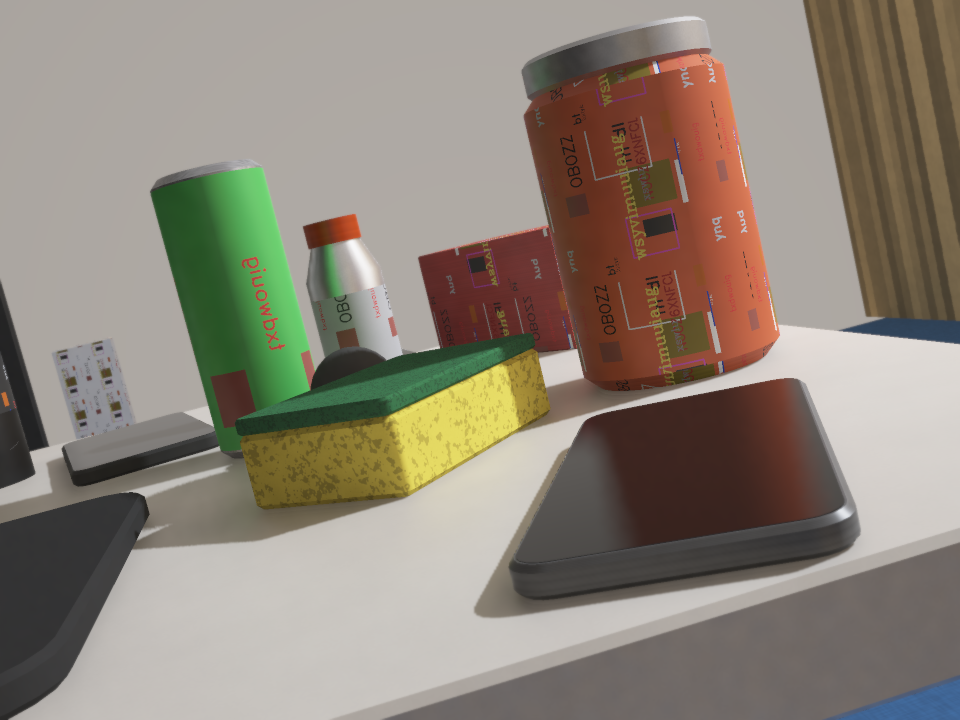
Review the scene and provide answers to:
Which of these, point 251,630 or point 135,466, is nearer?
point 251,630

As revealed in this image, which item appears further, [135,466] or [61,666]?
[135,466]

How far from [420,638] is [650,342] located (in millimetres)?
230

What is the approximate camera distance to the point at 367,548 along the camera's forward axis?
30.8 centimetres

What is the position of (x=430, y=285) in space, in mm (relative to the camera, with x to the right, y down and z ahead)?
(-31, -47, 699)

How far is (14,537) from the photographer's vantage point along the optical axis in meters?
0.400

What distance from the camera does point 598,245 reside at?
0.436m

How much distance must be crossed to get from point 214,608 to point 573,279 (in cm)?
22.0

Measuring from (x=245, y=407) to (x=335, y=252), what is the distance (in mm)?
124

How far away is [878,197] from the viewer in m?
5.275

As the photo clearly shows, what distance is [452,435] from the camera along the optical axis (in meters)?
0.381

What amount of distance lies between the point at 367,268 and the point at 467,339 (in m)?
0.107

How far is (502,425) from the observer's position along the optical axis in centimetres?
41.0

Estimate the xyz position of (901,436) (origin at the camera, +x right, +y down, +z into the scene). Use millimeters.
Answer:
(110, 20, 291)

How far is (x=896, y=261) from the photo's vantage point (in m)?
5.269

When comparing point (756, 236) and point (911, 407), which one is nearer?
point (911, 407)

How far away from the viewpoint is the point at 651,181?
424 millimetres
